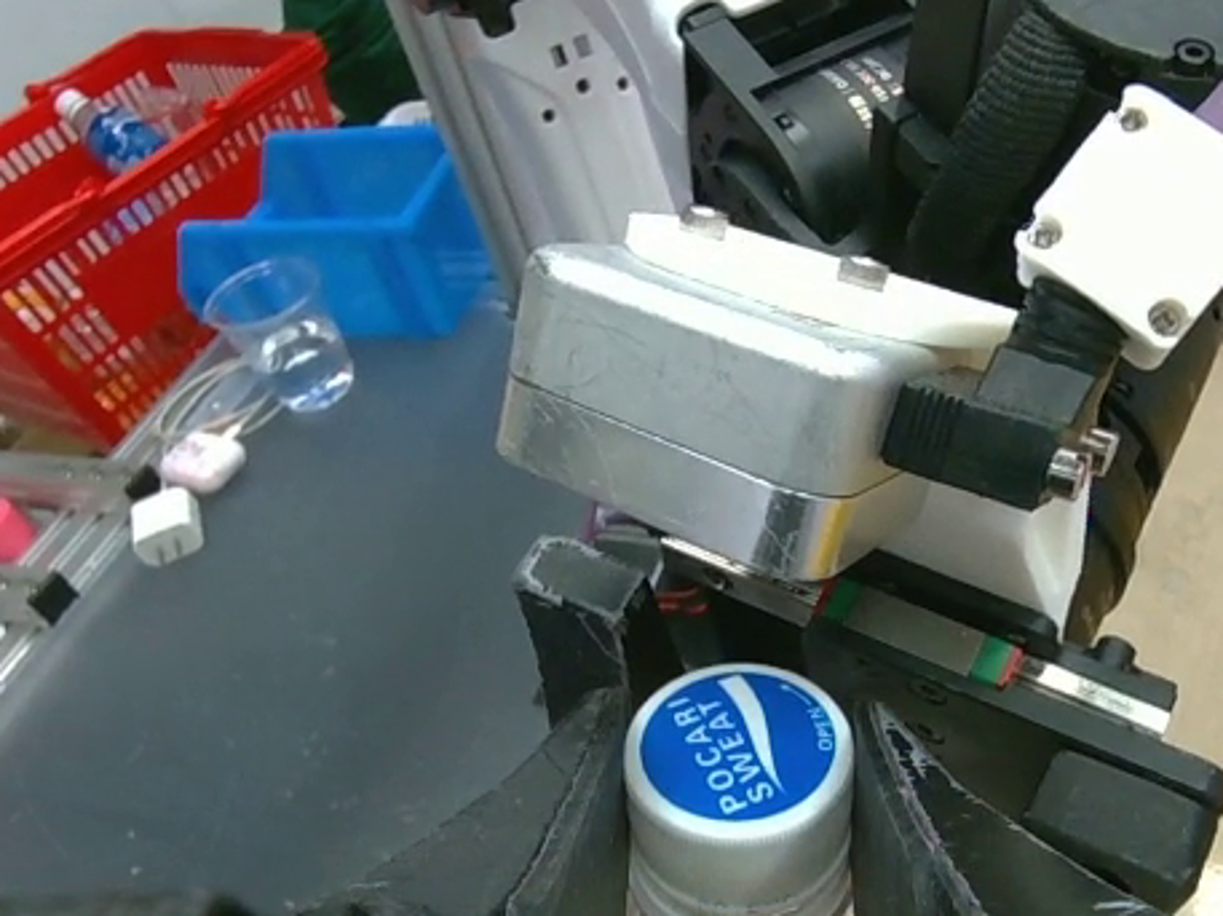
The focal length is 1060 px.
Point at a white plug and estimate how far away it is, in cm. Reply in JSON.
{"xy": [164, 518], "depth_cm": 73.1}
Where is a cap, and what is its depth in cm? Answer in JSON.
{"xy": [737, 748], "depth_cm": 12.7}
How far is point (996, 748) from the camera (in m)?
0.148
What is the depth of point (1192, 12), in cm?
13.4
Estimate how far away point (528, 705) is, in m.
0.604
